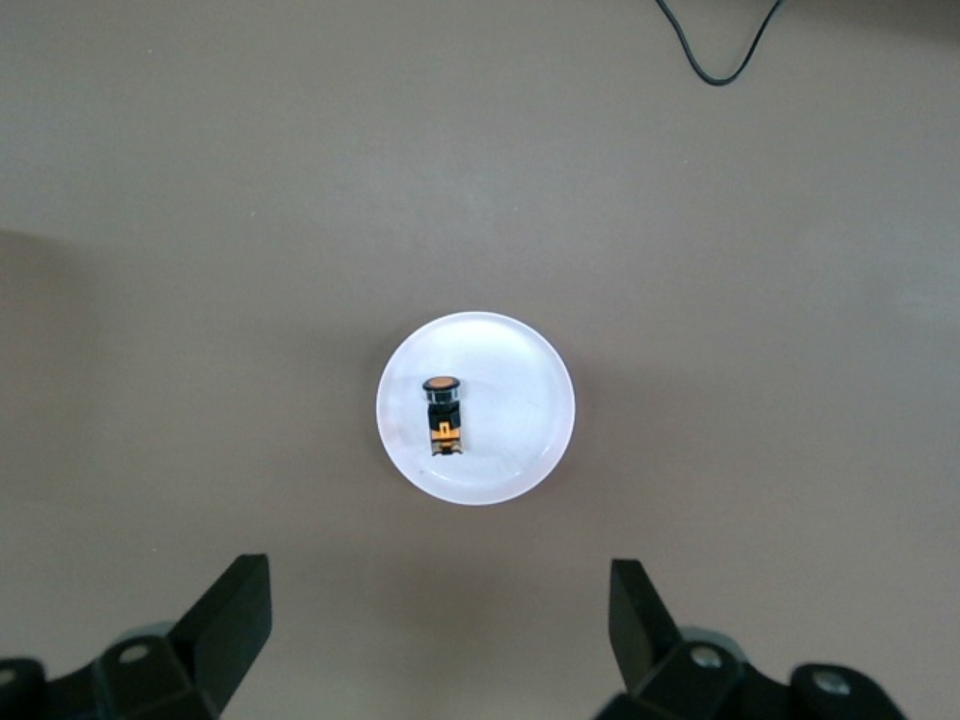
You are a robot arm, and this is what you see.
### does the plate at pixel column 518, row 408 fall within 0.31 m of gripper tips
Options: No | Yes
No

